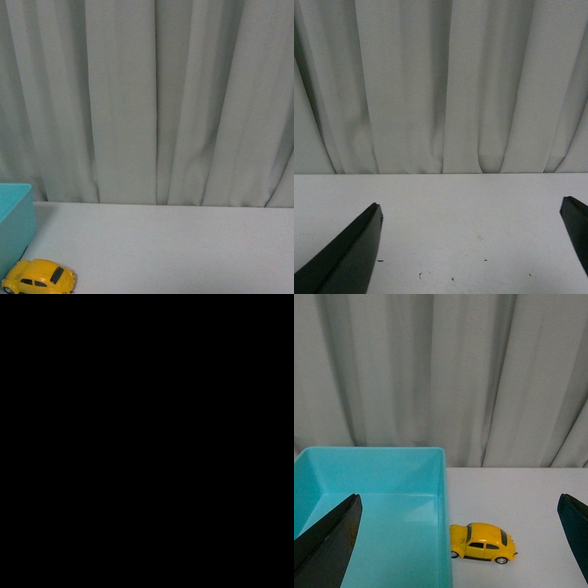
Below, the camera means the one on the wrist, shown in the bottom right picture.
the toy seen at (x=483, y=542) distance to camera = 0.339 m
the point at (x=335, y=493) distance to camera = 0.454 m
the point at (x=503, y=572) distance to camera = 0.344 m
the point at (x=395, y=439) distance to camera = 0.488 m
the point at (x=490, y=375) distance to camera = 0.446 m
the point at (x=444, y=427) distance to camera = 0.492 m
